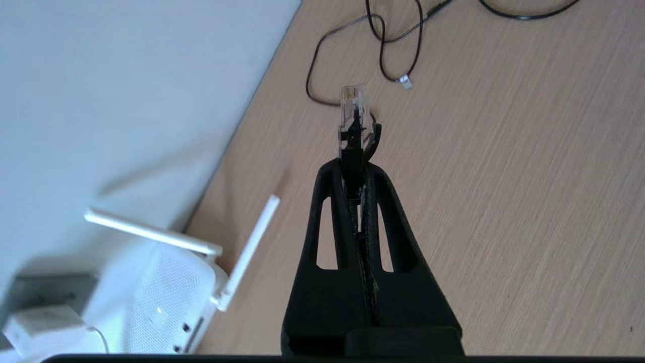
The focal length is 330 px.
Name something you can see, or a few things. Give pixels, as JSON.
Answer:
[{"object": "small white rounded adapter cube", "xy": [40, 327]}, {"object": "thick black ethernet cable", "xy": [352, 146]}, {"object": "dark grey wall socket plate", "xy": [50, 290]}, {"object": "pale wood-grain counter", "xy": [503, 201]}]

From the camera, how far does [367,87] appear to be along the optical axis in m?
0.443

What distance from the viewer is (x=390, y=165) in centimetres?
40.2
